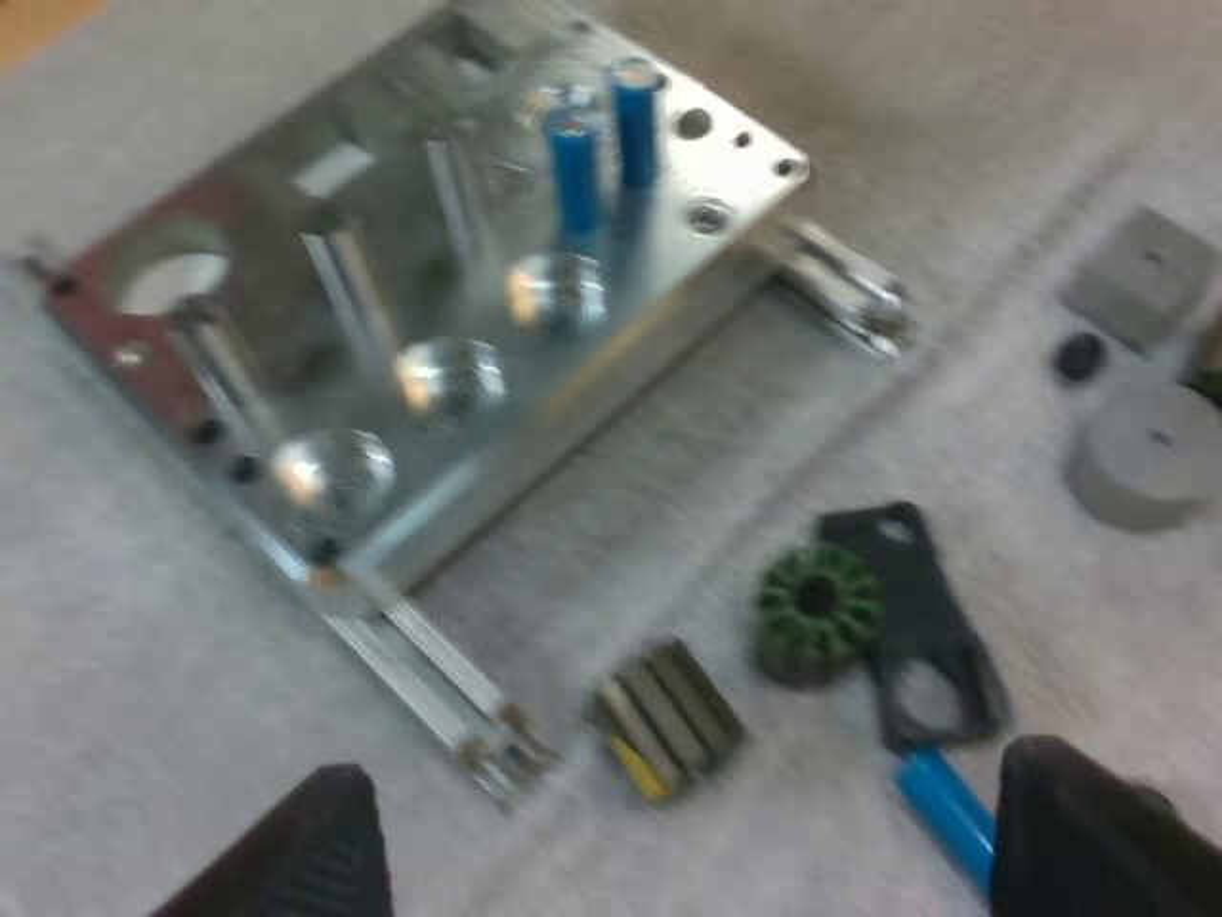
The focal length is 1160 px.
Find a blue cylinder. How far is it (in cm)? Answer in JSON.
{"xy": [936, 791], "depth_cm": 37.3}
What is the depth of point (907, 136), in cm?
52.7
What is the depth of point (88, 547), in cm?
45.3
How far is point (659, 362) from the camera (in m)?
0.449
